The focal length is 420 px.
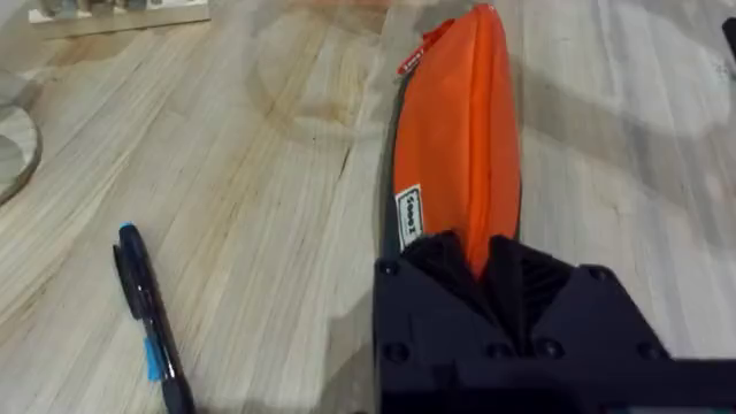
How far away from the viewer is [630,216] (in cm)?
32.0

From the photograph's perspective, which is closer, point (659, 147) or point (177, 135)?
point (177, 135)

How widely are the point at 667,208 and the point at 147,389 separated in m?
0.380

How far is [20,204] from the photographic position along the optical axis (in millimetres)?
249

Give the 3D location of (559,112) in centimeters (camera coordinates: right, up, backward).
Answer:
(17.1, 8.7, -36.8)

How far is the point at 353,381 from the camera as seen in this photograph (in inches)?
8.99

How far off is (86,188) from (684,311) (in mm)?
401

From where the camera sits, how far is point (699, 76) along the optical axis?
0.431 metres

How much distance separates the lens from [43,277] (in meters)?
0.230

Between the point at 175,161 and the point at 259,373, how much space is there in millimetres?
150

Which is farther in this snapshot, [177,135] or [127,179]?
[177,135]

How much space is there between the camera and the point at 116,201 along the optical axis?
25.9 centimetres

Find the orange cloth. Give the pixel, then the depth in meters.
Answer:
(454, 151), 0.213 meters

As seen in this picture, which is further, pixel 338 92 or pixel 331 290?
pixel 338 92

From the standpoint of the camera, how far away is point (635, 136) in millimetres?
368

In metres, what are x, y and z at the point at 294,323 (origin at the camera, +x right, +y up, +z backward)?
(-0.040, -0.064, -0.239)

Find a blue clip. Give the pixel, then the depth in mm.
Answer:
[153, 358], 212 mm

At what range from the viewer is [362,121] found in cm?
32.5

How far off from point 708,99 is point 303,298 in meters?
0.443
